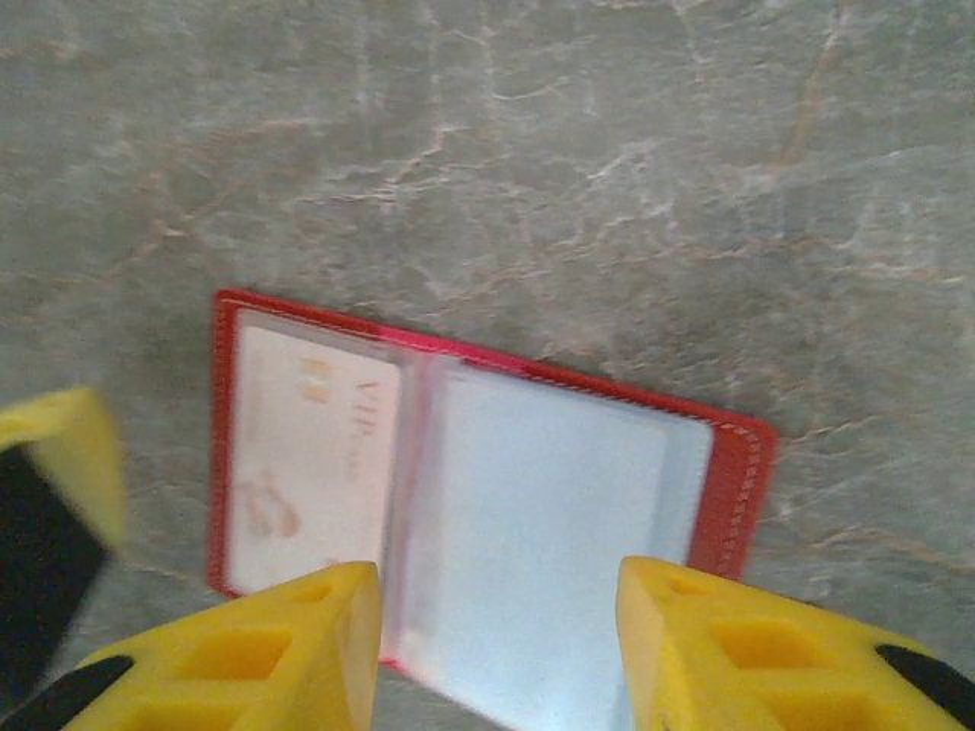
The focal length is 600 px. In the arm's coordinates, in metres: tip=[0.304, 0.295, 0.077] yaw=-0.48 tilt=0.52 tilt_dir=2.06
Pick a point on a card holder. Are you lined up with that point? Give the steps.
Card holder: at (495, 478)
Spot straight below the gripper: (593, 474)
Offset right in the image ≈ -0.025 m
Offset up in the image ≈ -0.005 m
Image right, in the arm's axes = (cos(yaw), sin(yaw)) = (cos(-0.48), sin(-0.48)) = (0.887, -0.462)
Image up, in the arm's axes = (-sin(yaw), cos(yaw)) = (0.462, 0.887)
Move = offset right · image right + offset up · image up = -0.025 · (0.887, -0.462) + (-0.005) · (0.462, 0.887) = (-0.024, 0.007) m
Target = tip + move = (0.304, 0.295) + (-0.024, 0.007) = (0.280, 0.302) m
Length of the move = √((-0.024)² + 0.007²) = 0.025 m
Lined up (within 0.02 m)? 0.025 ≥ 0.02, so no
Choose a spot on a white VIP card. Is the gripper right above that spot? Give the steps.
White VIP card: at (316, 407)
Spot straight below the gripper: (593, 474)
Offset right in the image ≈ -0.085 m
Offset up in the image ≈ 0.008 m
Image right, in the arm's axes = (cos(yaw), sin(yaw)) = (cos(-0.48), sin(-0.48)) = (0.887, -0.462)
Image up, in the arm's axes = (-sin(yaw), cos(yaw)) = (0.462, 0.887)
Move = offset right · image right + offset up · image up = -0.085 · (0.887, -0.462) + 0.008 · (0.462, 0.887) = (-0.072, 0.046) m
Target = tip + move = (0.304, 0.295) + (-0.072, 0.046) = (0.232, 0.341) m
Length of the move = √((-0.072)² + 0.046²) = 0.085 m
Lined up (within 0.02 m)? 0.085 ≥ 0.02, so no
